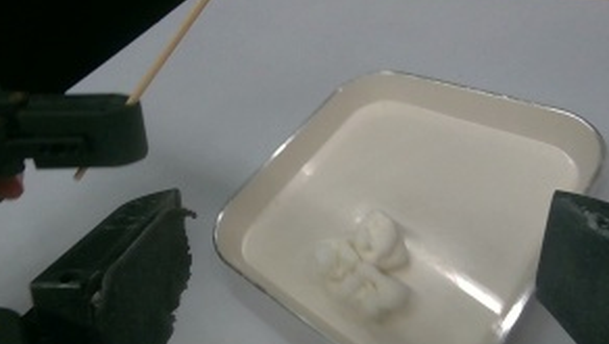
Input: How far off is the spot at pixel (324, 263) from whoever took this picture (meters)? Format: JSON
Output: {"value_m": 0.220}
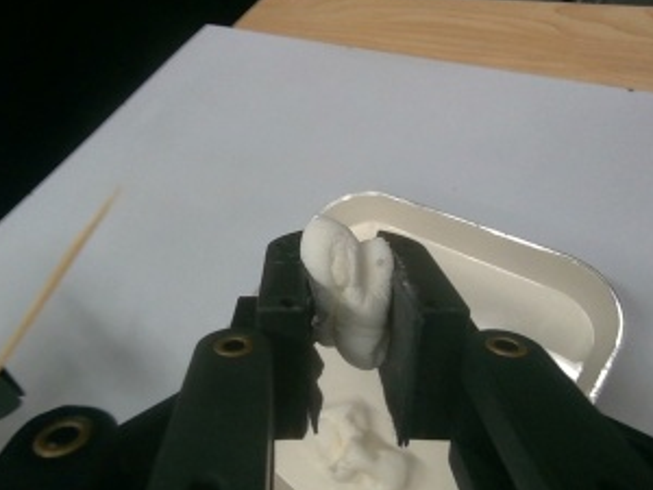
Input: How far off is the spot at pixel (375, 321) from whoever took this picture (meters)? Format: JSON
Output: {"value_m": 0.092}
